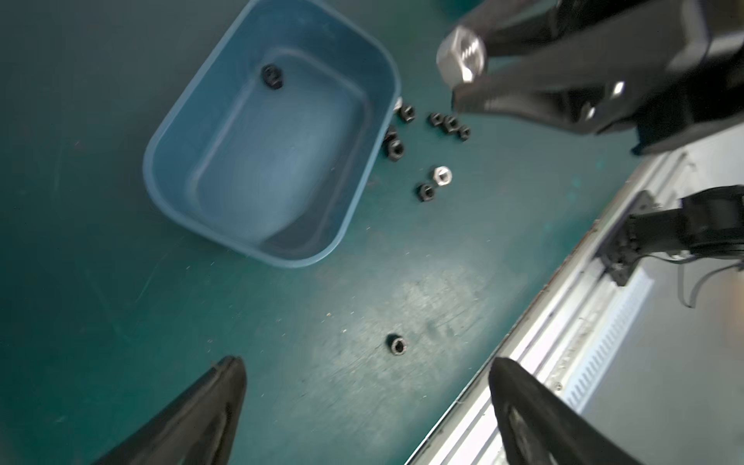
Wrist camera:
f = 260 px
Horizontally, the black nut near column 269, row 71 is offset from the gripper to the left.
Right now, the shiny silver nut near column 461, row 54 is 133 millimeters from the gripper tips.
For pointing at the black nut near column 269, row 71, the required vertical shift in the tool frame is up.
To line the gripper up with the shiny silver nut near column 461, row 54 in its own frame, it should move 43 millimeters to the right and 100 millimeters up.
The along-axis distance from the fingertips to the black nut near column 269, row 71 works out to 270 millimeters.
